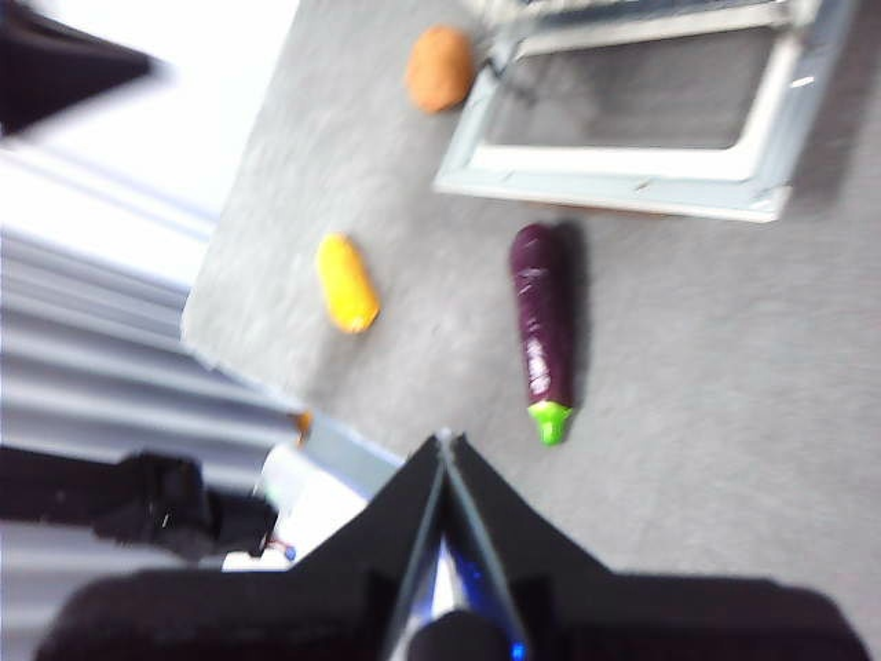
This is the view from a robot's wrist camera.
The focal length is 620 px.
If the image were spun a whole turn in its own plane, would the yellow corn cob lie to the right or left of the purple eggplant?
left
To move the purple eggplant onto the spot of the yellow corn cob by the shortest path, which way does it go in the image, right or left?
left
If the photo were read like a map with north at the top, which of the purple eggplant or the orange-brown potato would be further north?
the orange-brown potato
